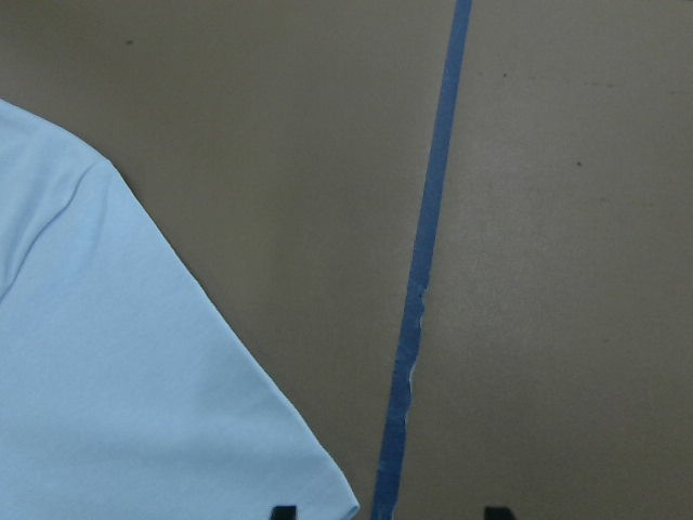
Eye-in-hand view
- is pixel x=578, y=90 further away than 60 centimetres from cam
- no
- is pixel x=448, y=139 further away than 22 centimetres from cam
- yes
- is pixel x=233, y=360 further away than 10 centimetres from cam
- yes
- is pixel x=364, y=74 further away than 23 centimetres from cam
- yes
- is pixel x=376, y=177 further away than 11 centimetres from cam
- yes
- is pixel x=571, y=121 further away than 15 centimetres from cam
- yes
